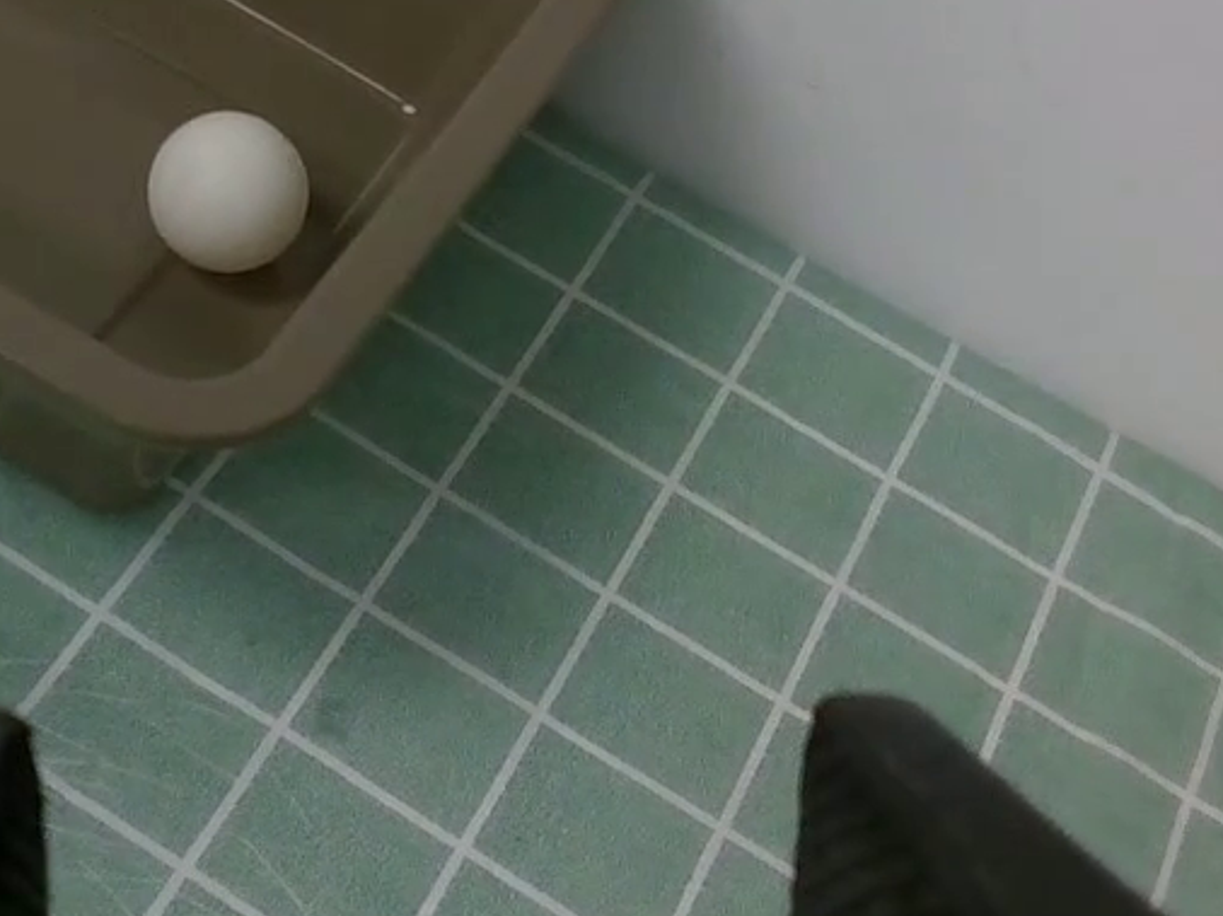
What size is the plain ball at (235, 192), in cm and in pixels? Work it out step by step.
True size ≈ 3.9 cm
Endpoints: (148, 192), (308, 192)
Apparent size = 308 − 148 = 160 px
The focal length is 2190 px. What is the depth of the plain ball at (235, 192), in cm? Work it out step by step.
Depth = focal length × true size ÷ apparent size = 2190 × 3.9 ÷ 160 = 53.4 cm
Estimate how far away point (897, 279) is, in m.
0.616
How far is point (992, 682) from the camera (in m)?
0.548
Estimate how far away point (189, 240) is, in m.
0.540
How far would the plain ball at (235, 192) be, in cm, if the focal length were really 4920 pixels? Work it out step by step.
Depth = focal length × true size ÷ apparent size = 4920 × 3.9 ÷ 160 = 119.9 cm
